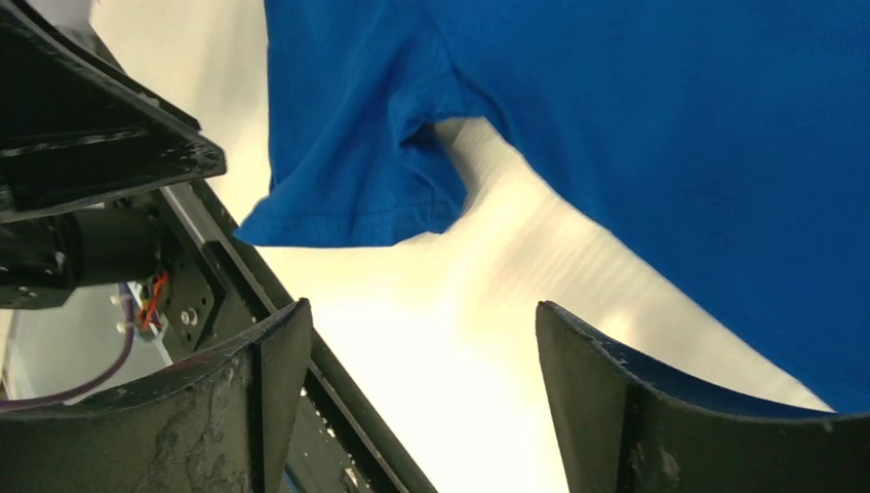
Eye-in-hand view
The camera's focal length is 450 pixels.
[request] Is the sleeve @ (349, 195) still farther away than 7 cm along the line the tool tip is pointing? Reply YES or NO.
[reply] YES
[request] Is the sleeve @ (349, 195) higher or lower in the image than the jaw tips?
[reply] higher
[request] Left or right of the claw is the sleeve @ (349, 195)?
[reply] left
